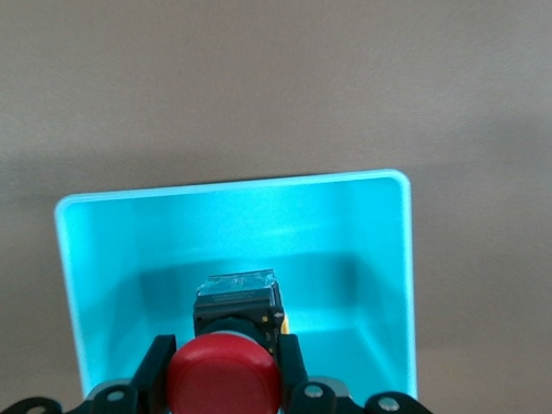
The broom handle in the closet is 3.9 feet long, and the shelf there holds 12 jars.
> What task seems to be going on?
The gripper seems to be reaching into a bin, either to pick something up or to drop it off.
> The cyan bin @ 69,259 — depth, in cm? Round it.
17 centimetres
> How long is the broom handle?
The broom handle is 3.9 feet long.
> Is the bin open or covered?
The bin is open at the top.
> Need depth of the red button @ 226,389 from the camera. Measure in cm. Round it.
13 centimetres
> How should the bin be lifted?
Hold it by opposite sides of its rim and keep it level.
